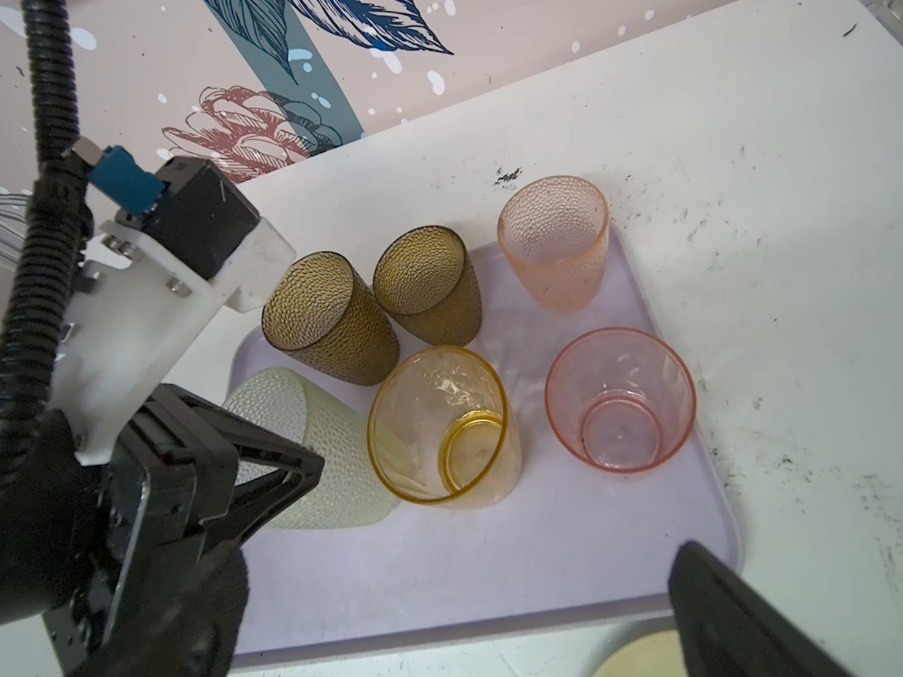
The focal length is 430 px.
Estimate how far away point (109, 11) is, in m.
0.461
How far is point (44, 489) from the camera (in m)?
0.119
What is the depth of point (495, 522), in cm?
28.9
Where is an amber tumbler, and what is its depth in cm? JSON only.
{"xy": [314, 300], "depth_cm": 35.5}
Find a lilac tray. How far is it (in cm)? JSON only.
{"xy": [566, 556], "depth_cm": 26.6}
